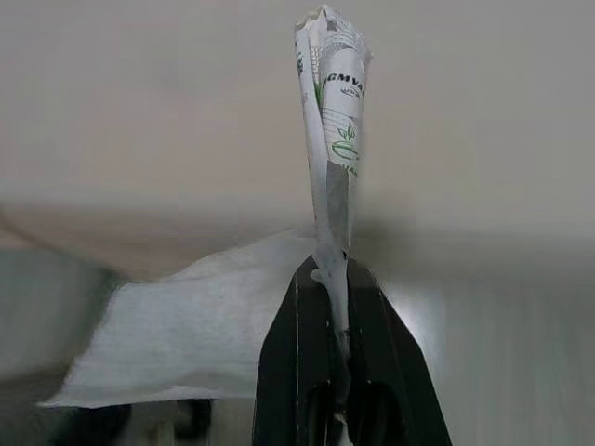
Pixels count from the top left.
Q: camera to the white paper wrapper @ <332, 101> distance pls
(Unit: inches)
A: 4.0 in
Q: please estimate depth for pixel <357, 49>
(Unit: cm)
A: 11.6 cm
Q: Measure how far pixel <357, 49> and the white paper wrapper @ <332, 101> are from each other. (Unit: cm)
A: 2.7 cm
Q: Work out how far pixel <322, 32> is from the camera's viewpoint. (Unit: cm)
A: 11.8 cm
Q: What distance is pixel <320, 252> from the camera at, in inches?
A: 3.3 in
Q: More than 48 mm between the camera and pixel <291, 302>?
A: Yes
